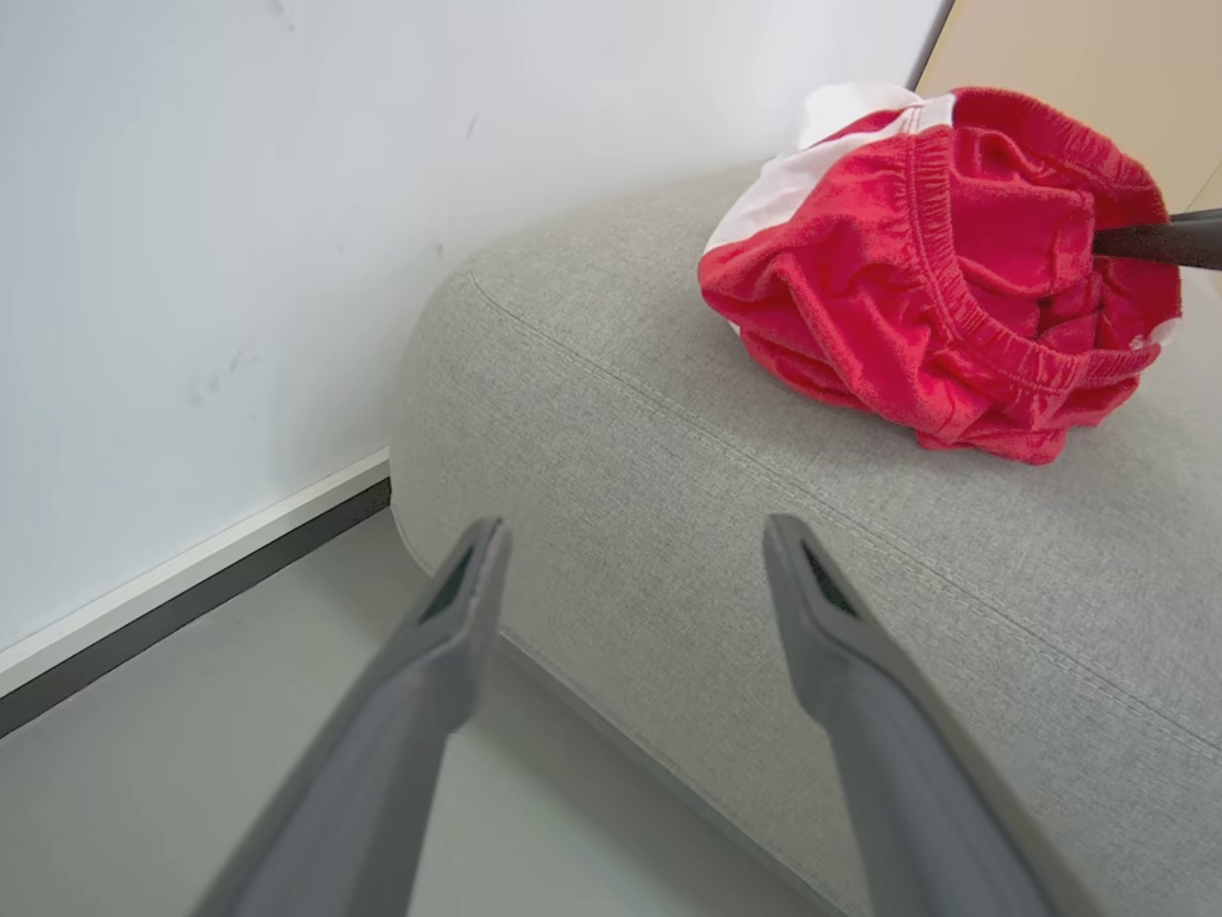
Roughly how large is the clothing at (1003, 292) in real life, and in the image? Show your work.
Real span ~ 19.7 cm
Opposite edges: (767, 163), (1143, 369)
Apparent span = sqrt((1143 - 767)**2 + (369 - 163)**2) = 429 px
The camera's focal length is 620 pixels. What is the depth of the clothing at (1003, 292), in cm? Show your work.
Depth = focal length * real span / apparent span = 620 * 19.7 / 429 = 28.5 cm
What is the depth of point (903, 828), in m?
0.062
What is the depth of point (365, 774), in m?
0.063
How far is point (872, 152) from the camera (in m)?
0.249
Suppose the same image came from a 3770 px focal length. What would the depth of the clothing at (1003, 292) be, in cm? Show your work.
Depth = focal length * real span / apparent span = 3770 * 19.7 / 429 = 173.1 cm
